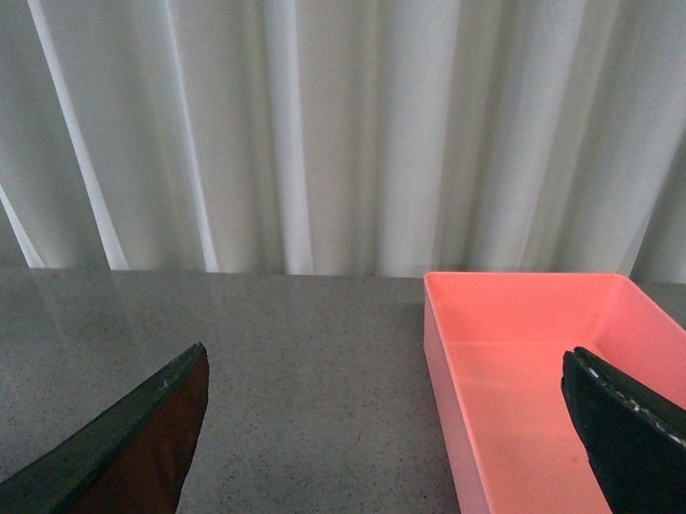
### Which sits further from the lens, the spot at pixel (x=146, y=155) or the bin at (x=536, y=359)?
spot at pixel (x=146, y=155)

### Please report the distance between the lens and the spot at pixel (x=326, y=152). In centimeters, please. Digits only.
61.5

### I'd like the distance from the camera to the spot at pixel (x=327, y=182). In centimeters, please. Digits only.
64.0

